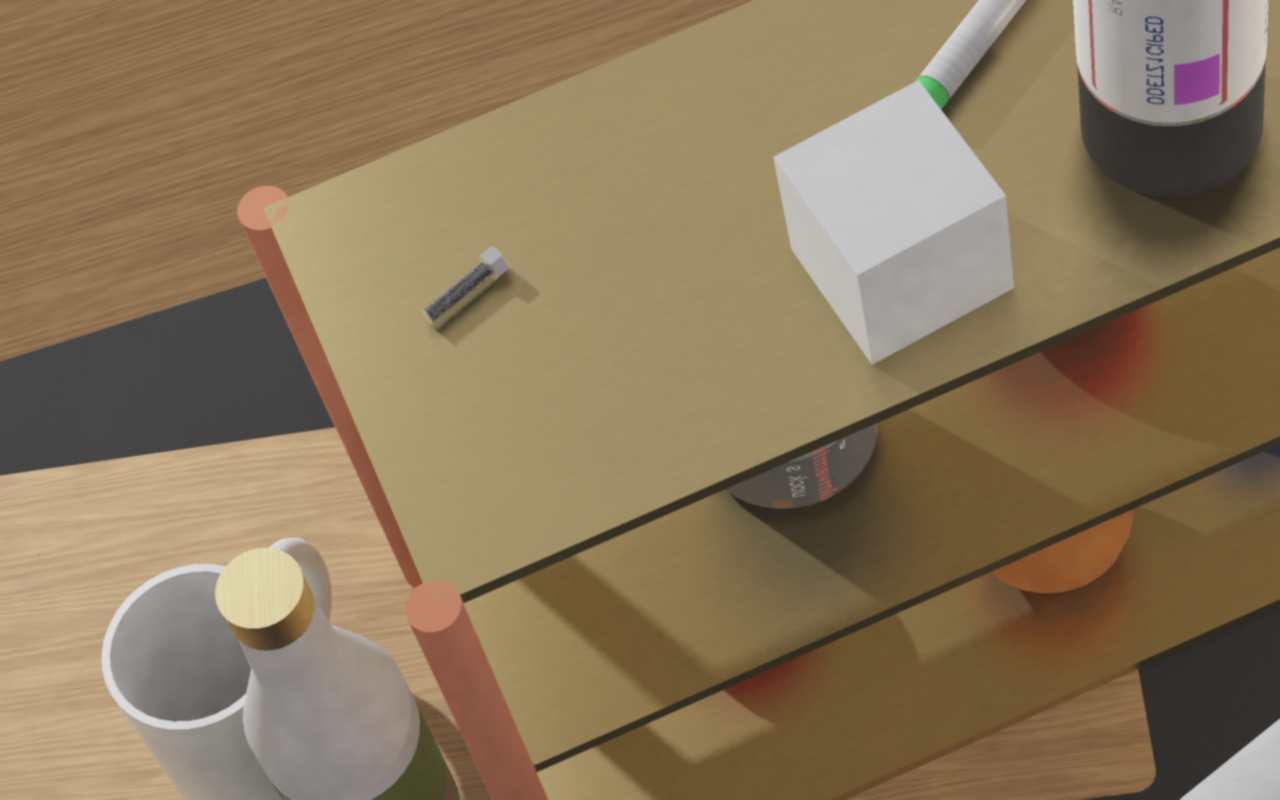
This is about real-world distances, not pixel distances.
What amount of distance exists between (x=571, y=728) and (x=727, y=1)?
5.027 ft

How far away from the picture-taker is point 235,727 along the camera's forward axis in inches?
46.04

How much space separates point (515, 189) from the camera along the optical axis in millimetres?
1069

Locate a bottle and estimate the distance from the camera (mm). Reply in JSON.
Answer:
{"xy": [324, 695], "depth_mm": 1088}

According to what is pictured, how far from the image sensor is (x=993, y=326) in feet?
3.32

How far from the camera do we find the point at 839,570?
3.690 ft

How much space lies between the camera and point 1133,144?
3.310 feet

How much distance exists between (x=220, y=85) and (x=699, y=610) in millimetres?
1564

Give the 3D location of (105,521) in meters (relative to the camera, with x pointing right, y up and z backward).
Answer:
(-0.228, -0.052, -1.345)

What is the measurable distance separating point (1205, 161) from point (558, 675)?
29.4cm

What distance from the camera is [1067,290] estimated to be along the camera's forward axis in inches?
40.00

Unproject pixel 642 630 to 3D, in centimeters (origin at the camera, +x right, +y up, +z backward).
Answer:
(0.1, -8.2, -112.4)

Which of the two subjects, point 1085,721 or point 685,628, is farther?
point 1085,721

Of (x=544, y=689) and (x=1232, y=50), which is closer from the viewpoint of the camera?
(x=1232, y=50)

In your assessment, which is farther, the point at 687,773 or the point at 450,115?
the point at 450,115

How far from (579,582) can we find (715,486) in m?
0.15

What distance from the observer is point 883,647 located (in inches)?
49.32

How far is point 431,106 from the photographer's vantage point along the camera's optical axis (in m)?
2.56
